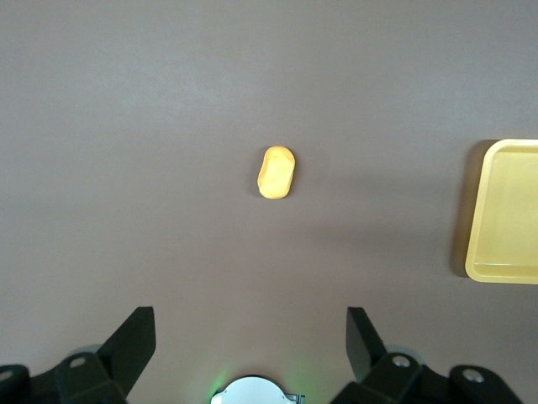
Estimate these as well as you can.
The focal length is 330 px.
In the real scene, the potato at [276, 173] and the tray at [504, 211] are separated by 42 cm, point to point.
